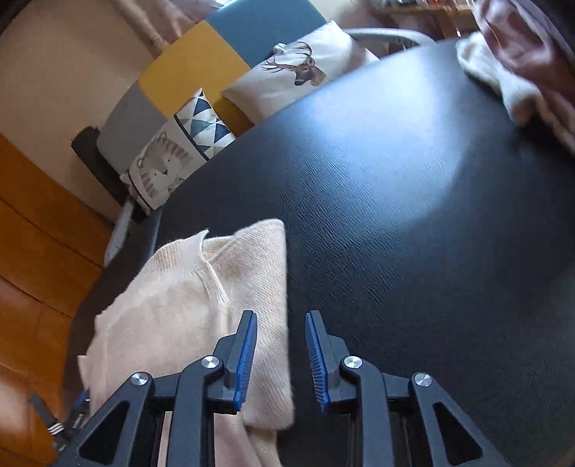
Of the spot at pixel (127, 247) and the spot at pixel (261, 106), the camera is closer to the spot at pixel (127, 247).
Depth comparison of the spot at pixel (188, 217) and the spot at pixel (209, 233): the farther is the spot at pixel (188, 217).
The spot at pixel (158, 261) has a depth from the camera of 252 millimetres.
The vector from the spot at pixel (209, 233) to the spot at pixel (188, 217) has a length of 88 millimetres.
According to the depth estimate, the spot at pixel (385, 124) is 230 millimetres from the camera.
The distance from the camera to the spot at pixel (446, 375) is 90 millimetres.
